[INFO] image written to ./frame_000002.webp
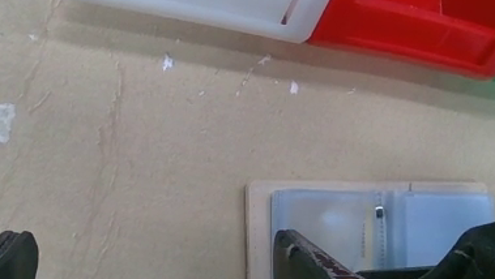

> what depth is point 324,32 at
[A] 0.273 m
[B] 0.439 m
[A]
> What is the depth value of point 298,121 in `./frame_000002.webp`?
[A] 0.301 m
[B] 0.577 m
[A]
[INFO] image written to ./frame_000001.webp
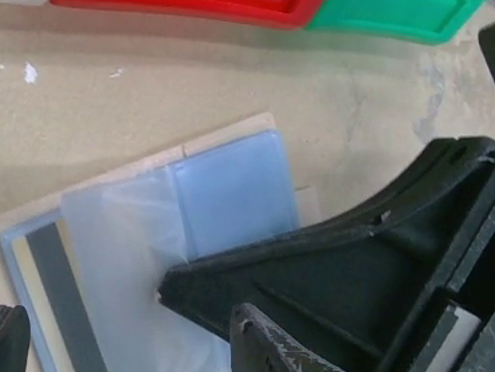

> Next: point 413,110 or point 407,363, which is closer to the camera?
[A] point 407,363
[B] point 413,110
[A]
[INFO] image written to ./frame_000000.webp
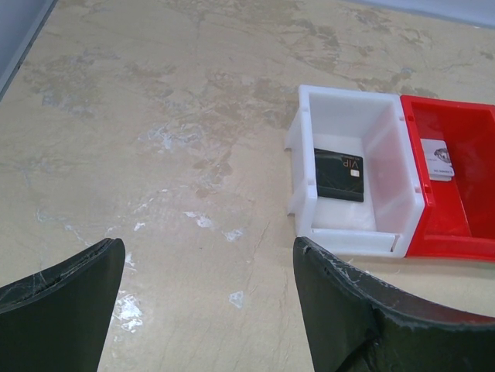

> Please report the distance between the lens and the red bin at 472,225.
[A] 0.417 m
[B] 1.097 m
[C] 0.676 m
[A]
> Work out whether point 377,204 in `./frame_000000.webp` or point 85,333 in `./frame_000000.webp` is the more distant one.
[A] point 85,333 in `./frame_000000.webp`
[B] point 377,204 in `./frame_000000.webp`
[B]
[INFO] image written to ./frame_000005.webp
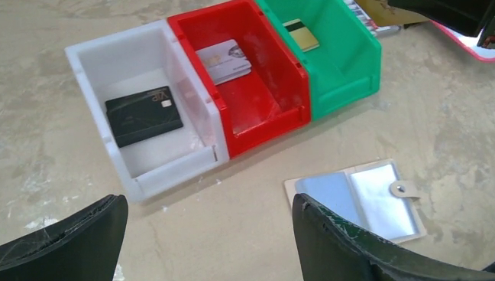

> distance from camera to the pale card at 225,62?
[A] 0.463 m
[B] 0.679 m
[A]
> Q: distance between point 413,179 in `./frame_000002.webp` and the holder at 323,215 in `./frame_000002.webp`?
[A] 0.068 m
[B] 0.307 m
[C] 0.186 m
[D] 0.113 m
[A]
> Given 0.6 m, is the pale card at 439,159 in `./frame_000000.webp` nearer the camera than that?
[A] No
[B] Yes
[B]
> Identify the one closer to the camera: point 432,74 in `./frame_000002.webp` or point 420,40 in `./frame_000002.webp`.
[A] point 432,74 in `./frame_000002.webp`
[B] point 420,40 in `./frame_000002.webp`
[B]
